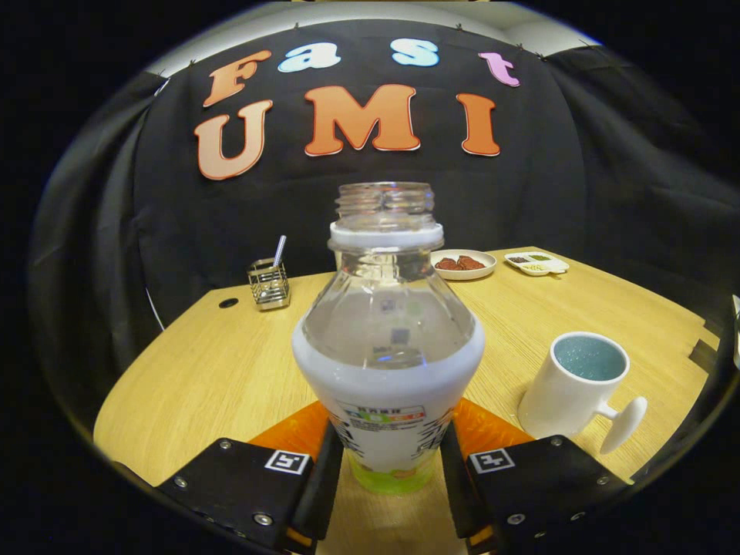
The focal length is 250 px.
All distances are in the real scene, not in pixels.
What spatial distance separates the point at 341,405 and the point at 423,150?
0.791 metres

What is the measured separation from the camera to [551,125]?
64.4 cm

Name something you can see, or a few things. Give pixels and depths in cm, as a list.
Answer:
- open bottle (388,339): 6.7 cm

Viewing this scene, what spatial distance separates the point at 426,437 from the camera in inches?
3.12

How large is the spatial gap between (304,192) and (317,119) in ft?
0.886

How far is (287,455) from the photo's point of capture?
0.068 meters

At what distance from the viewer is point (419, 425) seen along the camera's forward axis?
2.83 inches

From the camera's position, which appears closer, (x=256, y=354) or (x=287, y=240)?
(x=256, y=354)

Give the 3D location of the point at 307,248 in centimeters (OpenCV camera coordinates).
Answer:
(-18.8, -10.0, 74.4)

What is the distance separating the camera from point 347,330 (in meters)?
0.071

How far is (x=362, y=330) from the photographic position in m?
0.069

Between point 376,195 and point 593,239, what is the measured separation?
1.292m

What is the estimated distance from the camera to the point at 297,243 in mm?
735

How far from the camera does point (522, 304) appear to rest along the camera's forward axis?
0.399m

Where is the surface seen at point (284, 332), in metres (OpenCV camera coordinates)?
(-0.141, 0.101, 0.388)

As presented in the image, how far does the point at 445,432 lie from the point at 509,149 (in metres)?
0.957

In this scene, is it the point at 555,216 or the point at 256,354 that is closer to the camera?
the point at 256,354

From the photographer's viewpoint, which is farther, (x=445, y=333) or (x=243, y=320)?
(x=243, y=320)
